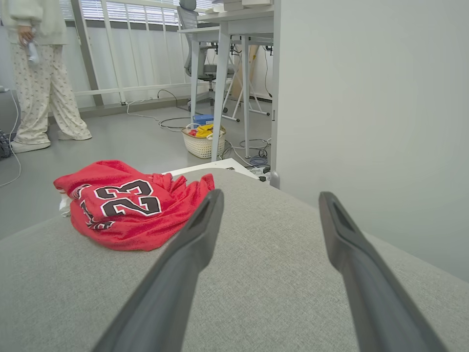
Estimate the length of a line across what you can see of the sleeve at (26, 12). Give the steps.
Actual size ≈ 19.6 cm
Edge pixels: (9, 12), (42, 12)
Size in the image = 42 − 9 = 33 px
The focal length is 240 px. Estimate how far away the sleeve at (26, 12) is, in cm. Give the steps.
Distance from the camera = focal length × actual size / size in the image = 240 × 19.6 / 33 = 142.5 cm
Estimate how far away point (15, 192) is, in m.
1.291
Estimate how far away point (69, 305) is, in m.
0.265
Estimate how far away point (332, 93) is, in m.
0.582
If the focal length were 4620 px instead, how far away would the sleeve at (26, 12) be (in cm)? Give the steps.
Distance from the camera = focal length × actual size / size in the image = 4620 × 19.6 / 33 = 2744.0 cm
